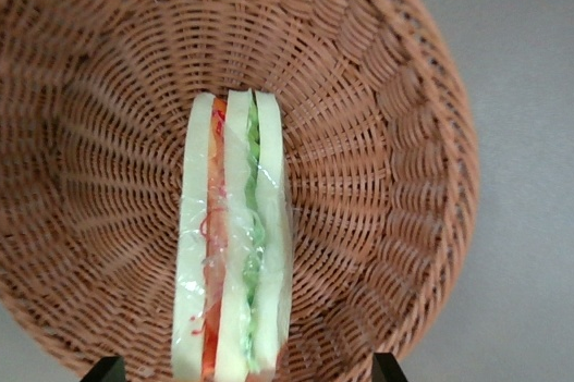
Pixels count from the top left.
Would you say the sandwich near x=231, y=261 is less than 2.8 cm from the gripper's fingertips? Answer yes or no.
Answer:
No.
Is 40 cm more than the distance from the fingertips to the basket near x=74, y=98? Answer yes or no.
Answer:
Yes.
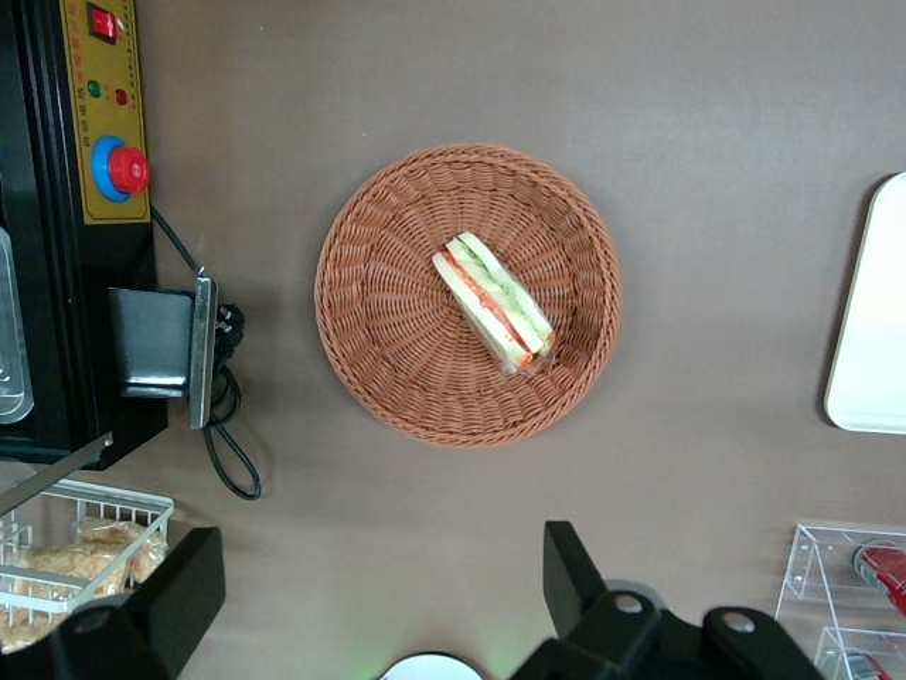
Would you say the sandwich is less than 17 cm from the gripper's fingertips? Answer yes or no.
Answer:
No.
Is 90 cm more than the distance from the fingertips to the round reddish-brown wicker basket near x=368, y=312? Answer yes or no.
Answer:
Yes.
